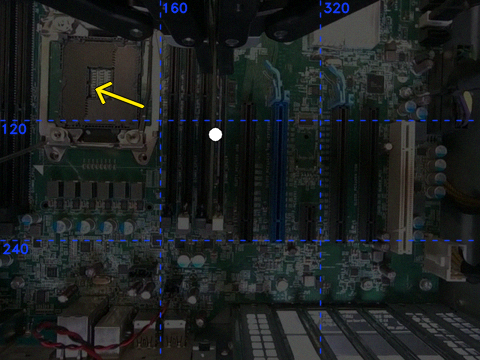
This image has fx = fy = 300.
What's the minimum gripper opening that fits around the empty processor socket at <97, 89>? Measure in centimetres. 4.9 centimeters
